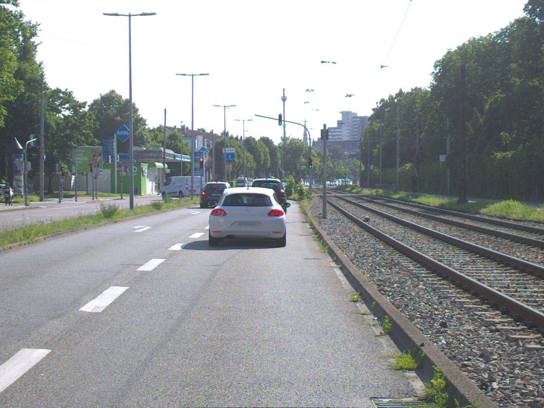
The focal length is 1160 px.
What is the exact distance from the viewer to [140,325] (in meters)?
12.3

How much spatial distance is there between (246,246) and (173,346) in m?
15.8

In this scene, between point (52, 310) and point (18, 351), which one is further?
point (52, 310)

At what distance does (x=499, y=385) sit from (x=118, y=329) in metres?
4.82

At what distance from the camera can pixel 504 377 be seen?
8.73 meters

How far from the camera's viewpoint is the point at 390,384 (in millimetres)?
8921

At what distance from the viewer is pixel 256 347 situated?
1074 centimetres

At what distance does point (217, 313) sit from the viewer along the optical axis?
43.3ft

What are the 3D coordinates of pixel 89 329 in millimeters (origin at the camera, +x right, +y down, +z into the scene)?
(-1855, 1264, 11824)

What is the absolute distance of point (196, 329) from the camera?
1188 cm

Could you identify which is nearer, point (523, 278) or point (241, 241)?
point (523, 278)

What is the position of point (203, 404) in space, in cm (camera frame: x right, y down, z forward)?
(-47, 136, 796)

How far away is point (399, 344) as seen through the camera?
36.5 feet

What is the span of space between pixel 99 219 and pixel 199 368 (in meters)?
29.2

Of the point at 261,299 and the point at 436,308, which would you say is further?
the point at 261,299

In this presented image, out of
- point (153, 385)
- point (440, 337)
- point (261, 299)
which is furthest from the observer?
point (261, 299)

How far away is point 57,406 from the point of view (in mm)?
7865

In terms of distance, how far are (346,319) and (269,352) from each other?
8.67 feet

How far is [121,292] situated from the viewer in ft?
51.0

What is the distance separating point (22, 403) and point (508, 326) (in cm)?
538

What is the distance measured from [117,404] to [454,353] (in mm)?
3260

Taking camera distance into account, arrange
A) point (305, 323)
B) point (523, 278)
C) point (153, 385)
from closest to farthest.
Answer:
point (153, 385), point (305, 323), point (523, 278)

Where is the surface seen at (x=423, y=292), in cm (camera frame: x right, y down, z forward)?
(202, 117, 1553)
